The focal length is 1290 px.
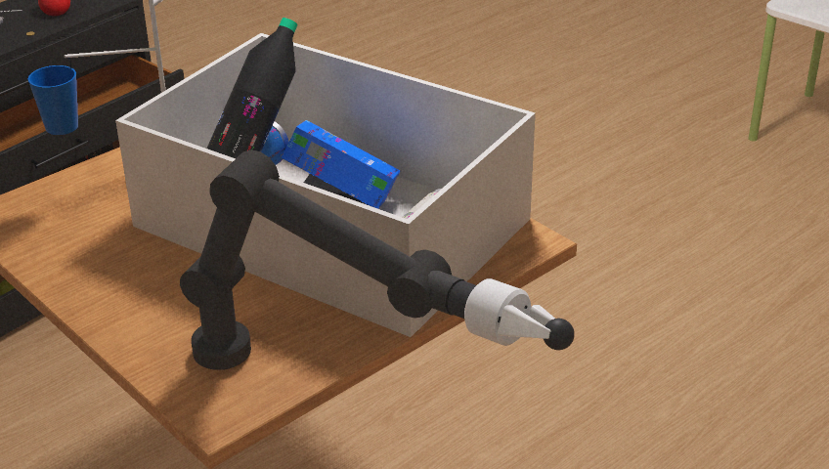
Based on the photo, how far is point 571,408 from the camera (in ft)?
10.04

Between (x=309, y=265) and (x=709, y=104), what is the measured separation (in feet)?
8.20

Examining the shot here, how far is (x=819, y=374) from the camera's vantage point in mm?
3152

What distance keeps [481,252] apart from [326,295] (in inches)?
10.99

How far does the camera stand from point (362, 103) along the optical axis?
2.41 metres

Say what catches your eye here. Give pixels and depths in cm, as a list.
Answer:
- cup [56, 98]: 223.5 cm
- box [340, 164]: 231.1 cm

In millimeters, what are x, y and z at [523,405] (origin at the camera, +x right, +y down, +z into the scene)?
(260, 410, 3072)

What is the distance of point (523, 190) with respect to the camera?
2.27 meters

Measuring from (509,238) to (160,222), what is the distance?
2.034ft

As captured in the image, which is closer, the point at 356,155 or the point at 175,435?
the point at 175,435

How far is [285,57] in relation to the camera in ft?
7.30

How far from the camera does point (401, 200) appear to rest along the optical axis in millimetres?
2388

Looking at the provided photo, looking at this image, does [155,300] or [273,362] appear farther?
[155,300]

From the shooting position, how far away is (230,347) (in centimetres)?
199.3

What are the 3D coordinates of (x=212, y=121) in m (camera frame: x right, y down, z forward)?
(-0.380, -0.213, 2.424)

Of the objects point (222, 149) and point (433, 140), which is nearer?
point (222, 149)

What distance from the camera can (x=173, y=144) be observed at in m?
2.15

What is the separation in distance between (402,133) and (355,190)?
15.7cm
